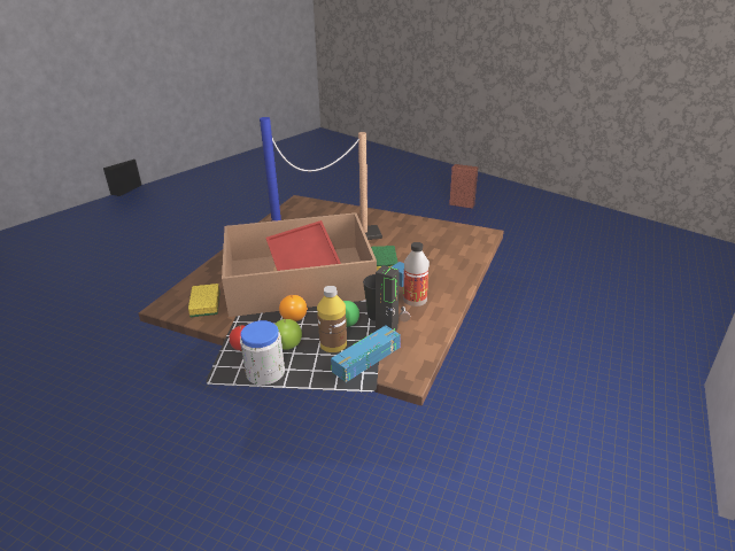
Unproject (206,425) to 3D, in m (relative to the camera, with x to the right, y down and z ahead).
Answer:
(-0.677, 0.629, 2.287)

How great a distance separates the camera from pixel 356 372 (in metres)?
1.239

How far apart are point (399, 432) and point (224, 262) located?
45.79 inches

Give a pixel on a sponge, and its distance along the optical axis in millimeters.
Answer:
[203,300], 1461 millimeters

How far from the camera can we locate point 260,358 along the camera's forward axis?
3.852ft

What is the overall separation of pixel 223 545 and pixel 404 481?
67.3cm

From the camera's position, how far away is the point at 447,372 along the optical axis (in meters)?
2.546

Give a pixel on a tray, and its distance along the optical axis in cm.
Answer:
[302, 248], 155.6 cm

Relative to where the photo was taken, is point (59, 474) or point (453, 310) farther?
point (59, 474)

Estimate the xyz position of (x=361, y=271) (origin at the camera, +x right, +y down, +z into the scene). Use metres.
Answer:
(-0.017, -0.011, 1.449)

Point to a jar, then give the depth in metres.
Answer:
(262, 352), 1.167 metres

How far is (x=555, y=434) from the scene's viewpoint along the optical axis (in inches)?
87.78

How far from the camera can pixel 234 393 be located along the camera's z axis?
244.6 cm

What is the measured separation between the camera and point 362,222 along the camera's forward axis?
178.4cm

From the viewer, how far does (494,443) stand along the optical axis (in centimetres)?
219.3

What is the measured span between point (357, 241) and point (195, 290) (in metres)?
0.501

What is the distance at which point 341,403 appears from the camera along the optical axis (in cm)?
238.6

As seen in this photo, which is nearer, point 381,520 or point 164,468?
point 381,520

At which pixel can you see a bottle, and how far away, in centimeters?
(332, 321), 126.6 centimeters

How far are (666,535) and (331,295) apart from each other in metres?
1.489

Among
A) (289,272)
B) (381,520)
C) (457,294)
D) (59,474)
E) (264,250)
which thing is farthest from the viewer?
(59,474)
